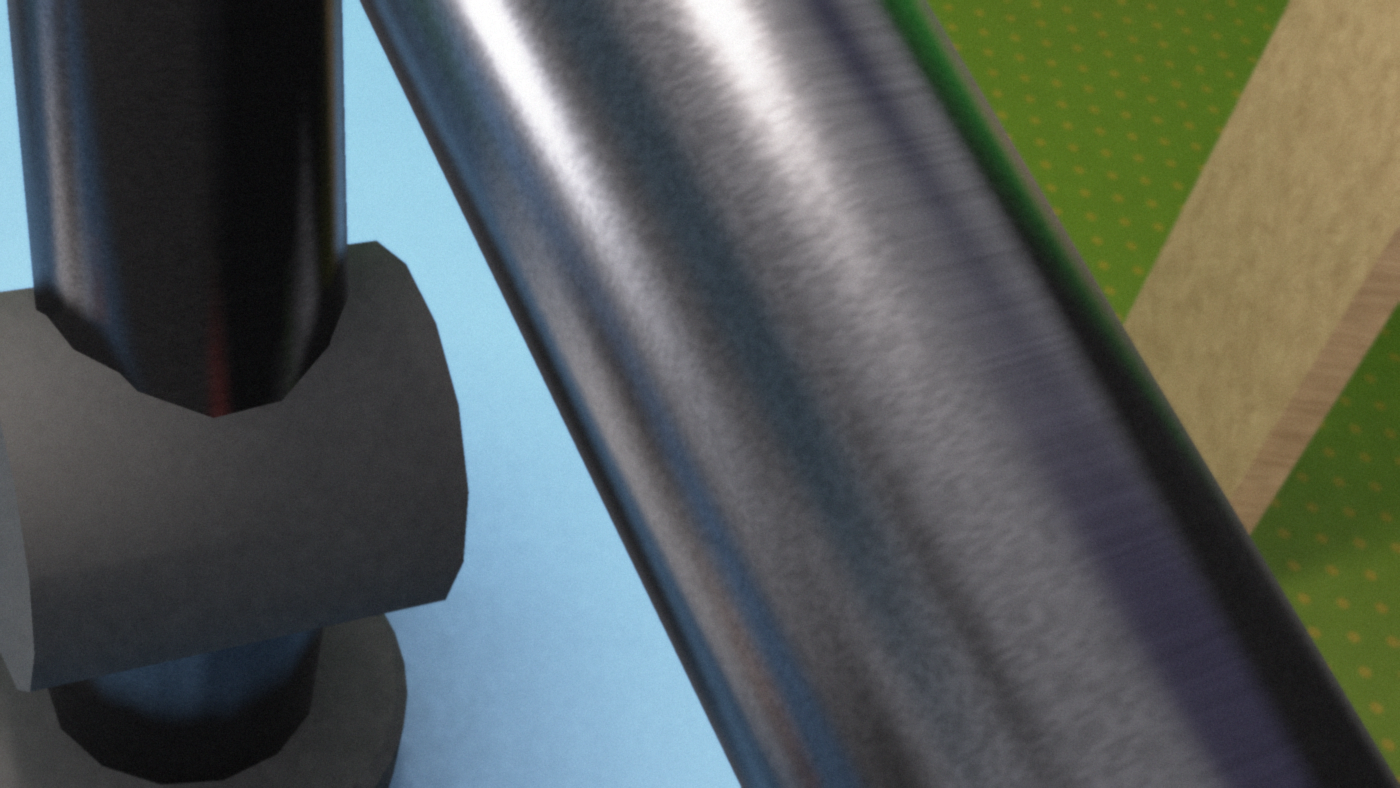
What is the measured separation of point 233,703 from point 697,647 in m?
0.321

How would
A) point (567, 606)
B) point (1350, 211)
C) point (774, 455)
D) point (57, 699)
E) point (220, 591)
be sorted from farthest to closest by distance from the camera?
point (1350, 211)
point (567, 606)
point (57, 699)
point (220, 591)
point (774, 455)

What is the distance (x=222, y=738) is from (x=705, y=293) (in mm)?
354

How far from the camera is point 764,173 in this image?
278 millimetres

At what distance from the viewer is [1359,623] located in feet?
6.326

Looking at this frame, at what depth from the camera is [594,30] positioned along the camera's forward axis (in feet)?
0.950

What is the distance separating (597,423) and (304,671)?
1.078 ft

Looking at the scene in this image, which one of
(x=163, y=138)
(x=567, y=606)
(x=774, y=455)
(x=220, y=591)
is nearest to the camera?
(x=774, y=455)

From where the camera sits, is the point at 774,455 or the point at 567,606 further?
the point at 567,606

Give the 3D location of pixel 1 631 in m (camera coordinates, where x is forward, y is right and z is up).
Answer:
(0.548, -0.185, -0.063)

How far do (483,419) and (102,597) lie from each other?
0.918 ft

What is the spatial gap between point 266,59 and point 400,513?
0.123 meters

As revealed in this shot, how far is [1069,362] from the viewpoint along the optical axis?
0.273 metres

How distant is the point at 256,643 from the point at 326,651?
0.081m

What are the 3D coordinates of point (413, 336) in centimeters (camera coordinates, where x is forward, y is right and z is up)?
(53.4, -7.4, 1.5)

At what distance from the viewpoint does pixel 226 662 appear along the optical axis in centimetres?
55.9

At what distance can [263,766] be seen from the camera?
0.606 metres

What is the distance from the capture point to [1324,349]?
5.390ft

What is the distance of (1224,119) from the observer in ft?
8.091

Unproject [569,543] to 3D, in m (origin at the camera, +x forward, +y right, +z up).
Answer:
(0.738, -0.047, -0.053)

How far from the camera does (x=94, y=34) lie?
465 mm

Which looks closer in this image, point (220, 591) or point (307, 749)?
point (220, 591)
